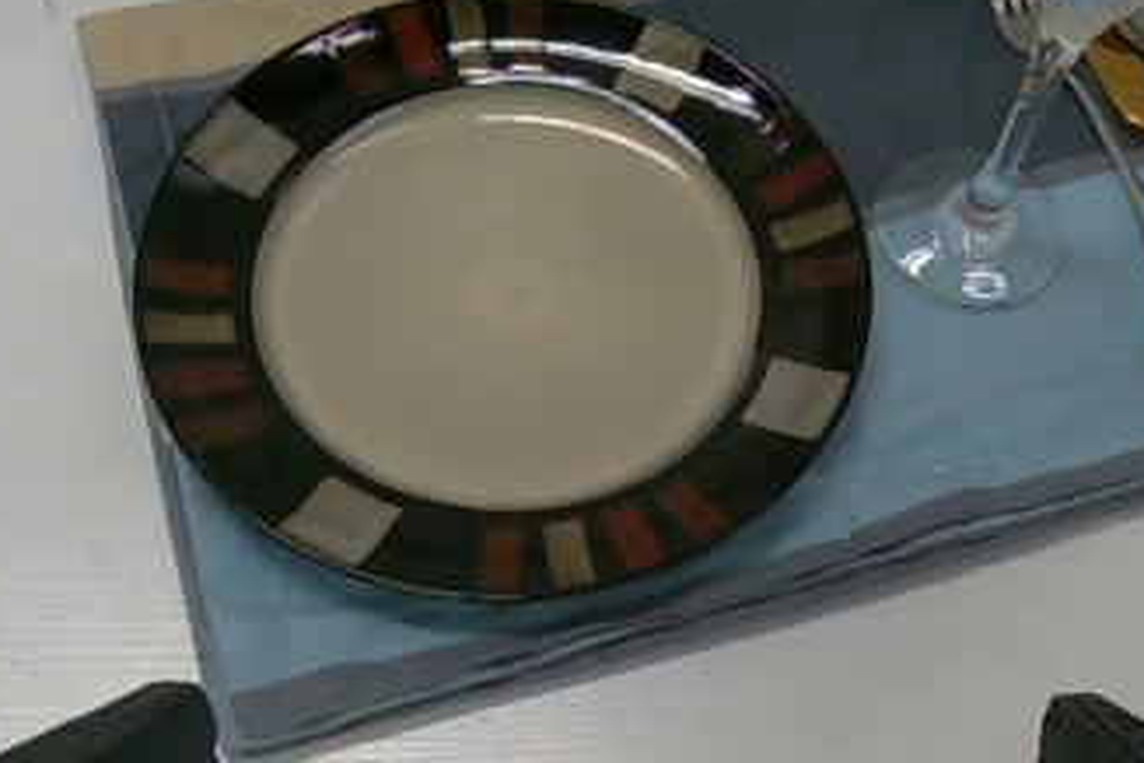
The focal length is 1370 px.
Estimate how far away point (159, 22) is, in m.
0.461
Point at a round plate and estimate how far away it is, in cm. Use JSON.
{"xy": [498, 309], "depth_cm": 42.2}
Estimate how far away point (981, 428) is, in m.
0.420
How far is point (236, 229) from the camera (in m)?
0.418
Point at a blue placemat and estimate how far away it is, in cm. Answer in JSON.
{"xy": [1037, 414], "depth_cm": 42.5}
